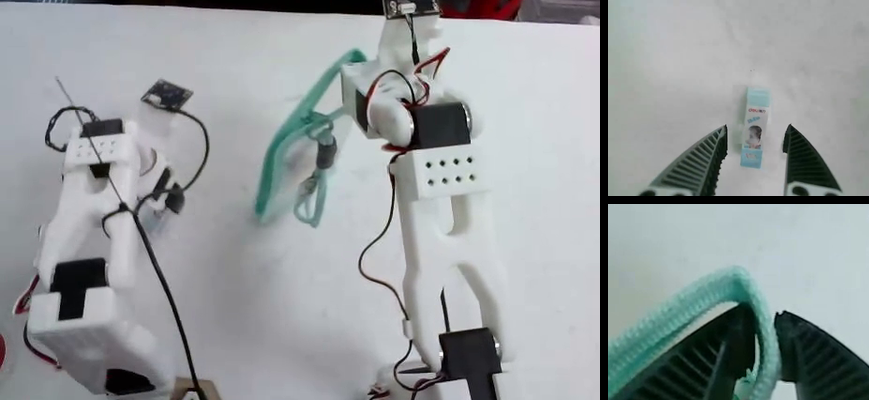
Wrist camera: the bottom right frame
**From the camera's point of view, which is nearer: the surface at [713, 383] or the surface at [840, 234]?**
The surface at [713, 383].

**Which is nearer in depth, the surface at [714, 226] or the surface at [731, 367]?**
The surface at [731, 367].

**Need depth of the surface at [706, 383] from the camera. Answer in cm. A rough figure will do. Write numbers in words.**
Eleven centimetres.

